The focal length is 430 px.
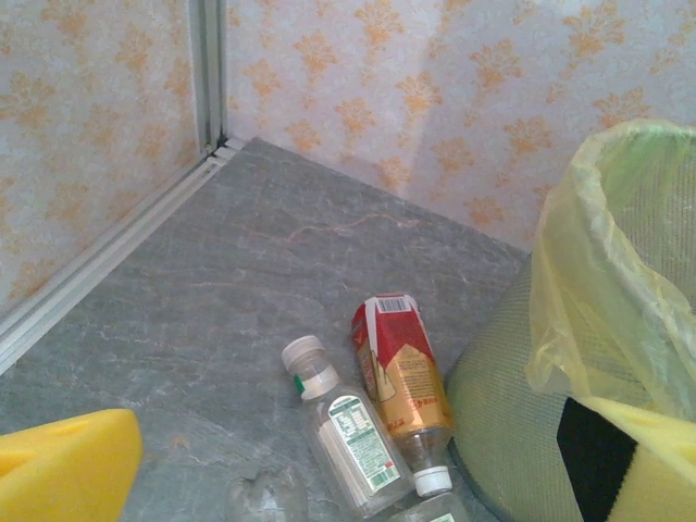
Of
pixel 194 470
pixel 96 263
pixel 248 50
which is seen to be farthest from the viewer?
pixel 248 50

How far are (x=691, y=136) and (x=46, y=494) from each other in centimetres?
41.4

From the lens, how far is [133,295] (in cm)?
45.6

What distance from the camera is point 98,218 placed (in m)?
0.536

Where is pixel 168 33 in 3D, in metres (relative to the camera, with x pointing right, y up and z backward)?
(-0.211, 0.276, -0.512)

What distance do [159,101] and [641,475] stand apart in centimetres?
61.0

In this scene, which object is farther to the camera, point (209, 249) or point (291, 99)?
point (291, 99)

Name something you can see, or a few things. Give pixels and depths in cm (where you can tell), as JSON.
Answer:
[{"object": "yellow-green bag", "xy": [609, 273], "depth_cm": 20.4}, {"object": "clear white-cap bottle", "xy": [343, 436]}, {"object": "red-label bottle", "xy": [397, 364], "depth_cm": 39.3}]

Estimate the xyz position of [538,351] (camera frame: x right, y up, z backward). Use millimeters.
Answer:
(114, -52, -248)

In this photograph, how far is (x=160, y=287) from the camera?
0.468 meters

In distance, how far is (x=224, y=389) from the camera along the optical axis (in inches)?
16.19

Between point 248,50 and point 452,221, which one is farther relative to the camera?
point 452,221

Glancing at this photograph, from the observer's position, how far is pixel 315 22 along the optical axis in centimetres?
51.7

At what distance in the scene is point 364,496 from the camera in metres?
0.330

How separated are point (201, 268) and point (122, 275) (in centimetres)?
8.4

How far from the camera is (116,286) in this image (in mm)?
459

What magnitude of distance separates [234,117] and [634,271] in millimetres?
601

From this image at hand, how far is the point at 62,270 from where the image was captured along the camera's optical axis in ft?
1.664
